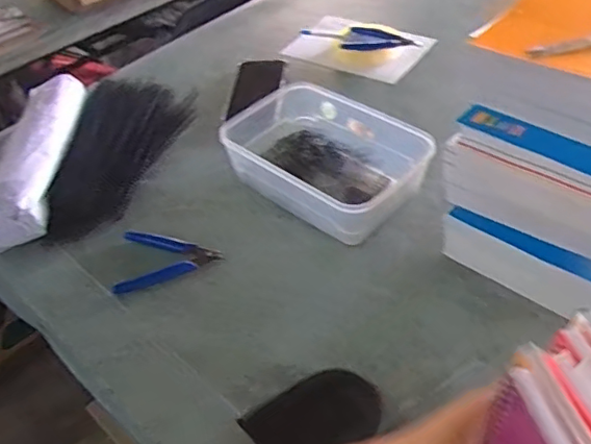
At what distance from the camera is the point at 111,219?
2.522ft

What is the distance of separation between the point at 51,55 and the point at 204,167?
3.706ft

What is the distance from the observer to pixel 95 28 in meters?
1.723

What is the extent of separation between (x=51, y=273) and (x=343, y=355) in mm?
386

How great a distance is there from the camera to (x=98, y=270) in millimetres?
705

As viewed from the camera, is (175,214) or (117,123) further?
(117,123)

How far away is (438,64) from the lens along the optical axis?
3.047 feet

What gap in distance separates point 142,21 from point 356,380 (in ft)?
5.009

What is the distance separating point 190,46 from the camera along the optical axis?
1.025 meters

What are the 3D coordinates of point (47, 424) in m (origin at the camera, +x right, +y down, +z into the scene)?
(-0.702, 0.572, 1.666)

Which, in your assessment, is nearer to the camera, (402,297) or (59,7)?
(402,297)

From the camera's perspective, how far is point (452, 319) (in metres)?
0.582

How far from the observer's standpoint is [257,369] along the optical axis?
1.850 ft

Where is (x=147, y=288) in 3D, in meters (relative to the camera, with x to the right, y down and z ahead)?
(-0.169, 0.075, 0.670)

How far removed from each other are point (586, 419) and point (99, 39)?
180.9cm

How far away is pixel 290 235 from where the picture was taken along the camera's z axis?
677mm

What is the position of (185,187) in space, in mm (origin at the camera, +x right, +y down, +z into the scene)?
(-153, -49, 820)

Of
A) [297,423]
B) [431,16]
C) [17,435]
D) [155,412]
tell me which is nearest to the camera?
[297,423]

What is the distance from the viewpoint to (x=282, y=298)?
0.621 metres

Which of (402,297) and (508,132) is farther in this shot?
(402,297)

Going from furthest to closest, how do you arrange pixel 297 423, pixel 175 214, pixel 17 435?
pixel 17 435
pixel 175 214
pixel 297 423

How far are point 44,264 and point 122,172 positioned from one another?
15.6 cm

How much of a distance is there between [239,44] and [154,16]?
0.838 m
